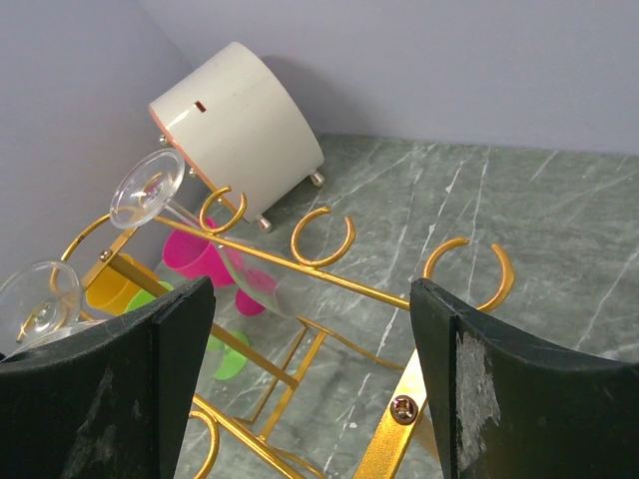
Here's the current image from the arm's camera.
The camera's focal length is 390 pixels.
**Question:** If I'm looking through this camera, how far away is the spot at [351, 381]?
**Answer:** 0.493 m, roughly.

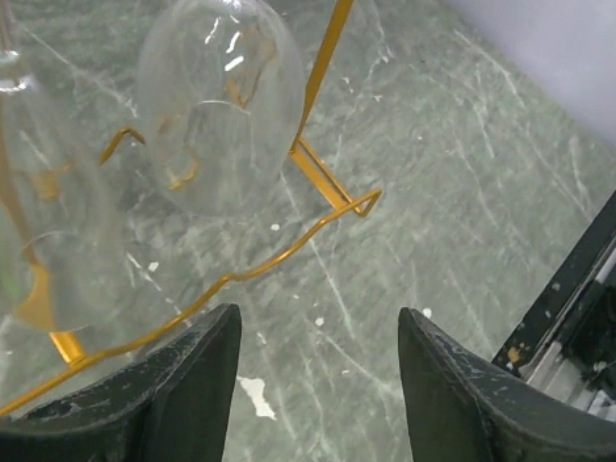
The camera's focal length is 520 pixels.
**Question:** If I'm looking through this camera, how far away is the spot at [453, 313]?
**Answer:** 0.478 m, roughly.

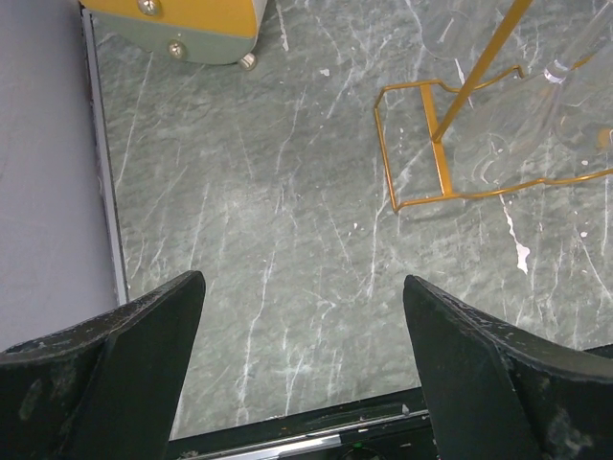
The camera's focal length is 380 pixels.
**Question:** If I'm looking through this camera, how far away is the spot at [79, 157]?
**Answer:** 0.509 m, roughly.

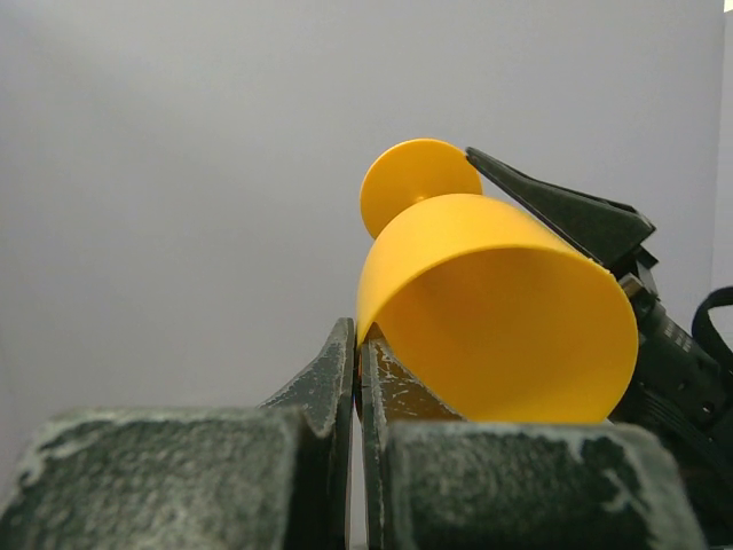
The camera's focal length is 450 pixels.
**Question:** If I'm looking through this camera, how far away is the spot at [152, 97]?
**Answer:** 0.567 m, roughly.

